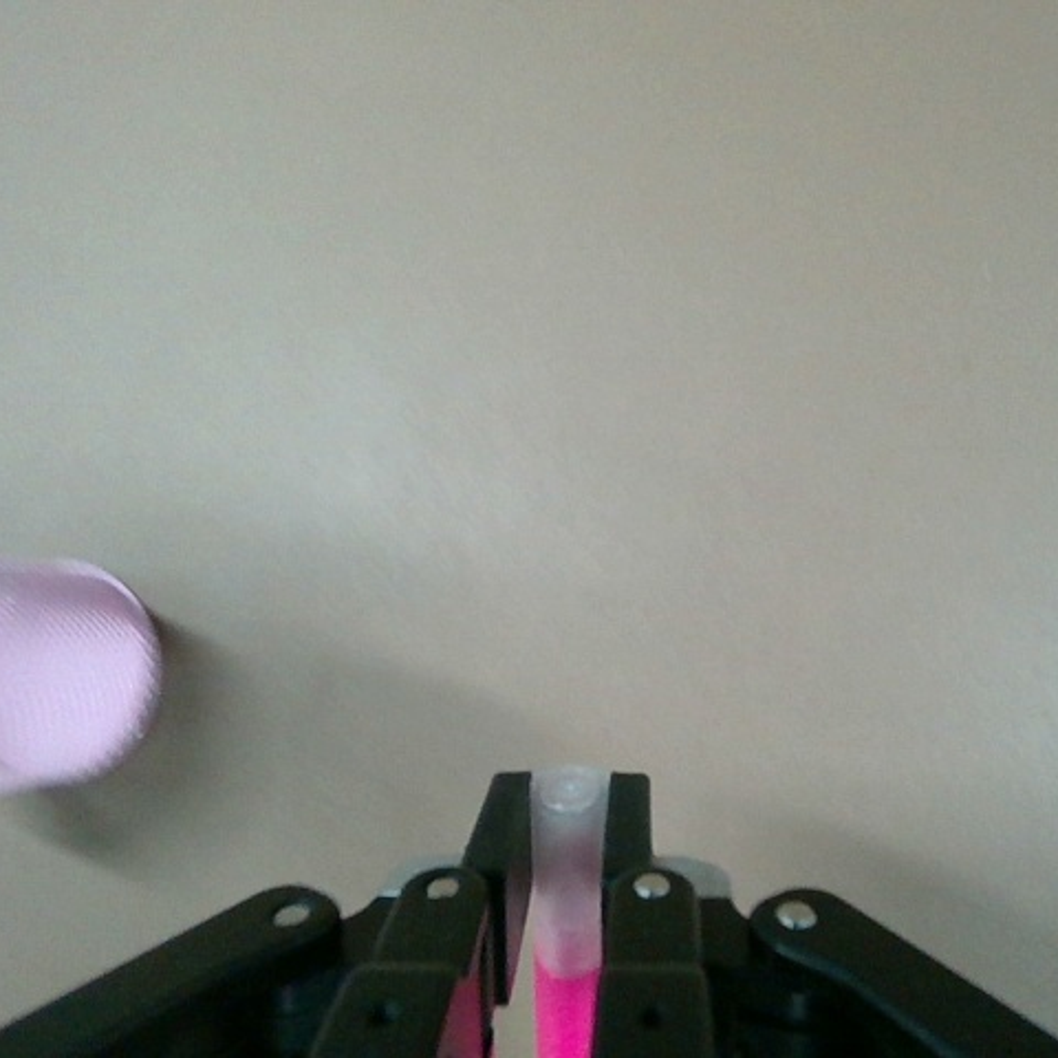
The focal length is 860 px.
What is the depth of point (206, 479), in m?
0.325
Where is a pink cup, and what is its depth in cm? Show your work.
Location: (36, 655)
Edge pixels: (36, 563), (36, 785)
Size in pixels = 785 - 563 = 222 px
Real size: about 7.4 cm
Depth = focal length * real size / size in pixels = 860 * 7.4 / 222 = 28.7 cm
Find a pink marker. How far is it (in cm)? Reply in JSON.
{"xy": [565, 799], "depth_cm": 14.6}
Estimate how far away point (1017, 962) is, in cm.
26.6
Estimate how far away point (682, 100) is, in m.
0.316
